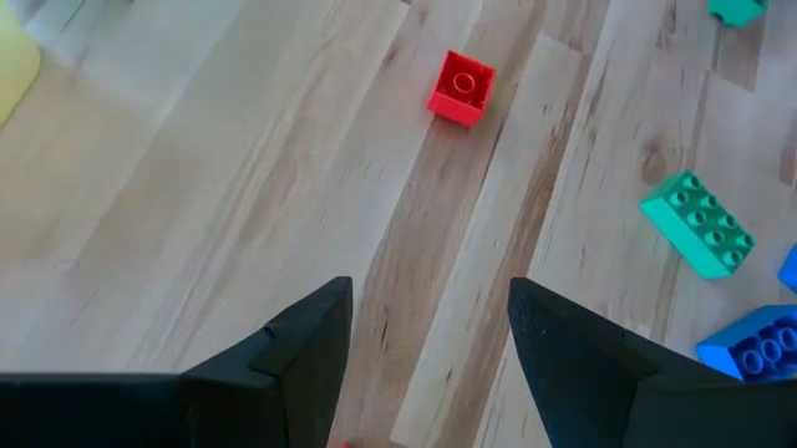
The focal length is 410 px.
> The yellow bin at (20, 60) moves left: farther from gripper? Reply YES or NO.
YES
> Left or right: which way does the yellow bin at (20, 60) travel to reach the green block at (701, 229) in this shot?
right
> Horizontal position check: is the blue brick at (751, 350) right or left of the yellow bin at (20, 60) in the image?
right
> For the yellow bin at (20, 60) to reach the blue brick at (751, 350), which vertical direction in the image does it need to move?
down
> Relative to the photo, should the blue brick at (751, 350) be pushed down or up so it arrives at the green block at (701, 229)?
up
